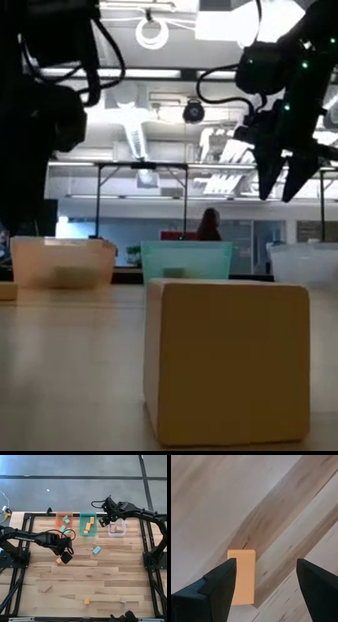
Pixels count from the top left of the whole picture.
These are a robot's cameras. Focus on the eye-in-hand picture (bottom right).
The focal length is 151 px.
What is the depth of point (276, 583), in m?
0.19
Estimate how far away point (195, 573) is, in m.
0.17
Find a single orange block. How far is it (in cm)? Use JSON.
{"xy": [242, 576], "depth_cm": 16.3}
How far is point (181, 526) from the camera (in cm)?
15.7
